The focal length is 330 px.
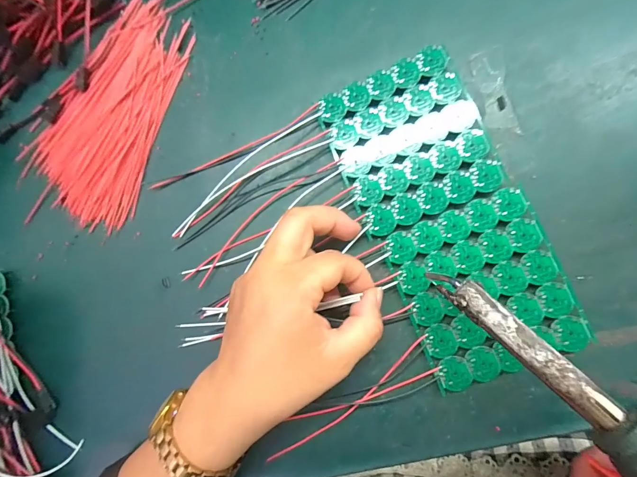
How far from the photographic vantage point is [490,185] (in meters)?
0.219

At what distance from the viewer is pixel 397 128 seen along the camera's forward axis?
23.0cm

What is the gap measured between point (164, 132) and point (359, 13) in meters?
0.171

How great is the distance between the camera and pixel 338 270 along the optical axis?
0.184 meters

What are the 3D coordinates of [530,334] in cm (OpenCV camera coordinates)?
(10.1, 4.6, 16.0)

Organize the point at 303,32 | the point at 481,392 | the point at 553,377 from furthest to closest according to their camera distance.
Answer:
the point at 303,32, the point at 481,392, the point at 553,377

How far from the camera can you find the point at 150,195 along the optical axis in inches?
10.20

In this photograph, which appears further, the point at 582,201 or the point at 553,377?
the point at 582,201

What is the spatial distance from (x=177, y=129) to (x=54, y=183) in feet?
0.376

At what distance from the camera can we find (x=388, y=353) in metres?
0.225

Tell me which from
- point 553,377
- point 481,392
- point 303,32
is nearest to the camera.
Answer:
point 553,377

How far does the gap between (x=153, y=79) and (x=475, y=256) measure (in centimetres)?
26.6

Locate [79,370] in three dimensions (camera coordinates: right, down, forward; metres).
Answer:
(-0.190, 0.105, 0.260)

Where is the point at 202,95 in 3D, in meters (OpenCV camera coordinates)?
(-0.089, -0.110, 0.259)

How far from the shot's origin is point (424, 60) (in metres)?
0.231

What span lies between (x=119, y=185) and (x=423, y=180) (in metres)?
0.226

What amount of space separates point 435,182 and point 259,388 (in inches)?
6.52

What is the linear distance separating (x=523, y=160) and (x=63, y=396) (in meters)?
0.382

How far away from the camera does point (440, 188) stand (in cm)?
22.2

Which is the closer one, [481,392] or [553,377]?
[553,377]

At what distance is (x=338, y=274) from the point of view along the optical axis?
18.4cm

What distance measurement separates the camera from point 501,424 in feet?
0.693

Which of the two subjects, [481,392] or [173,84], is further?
[173,84]
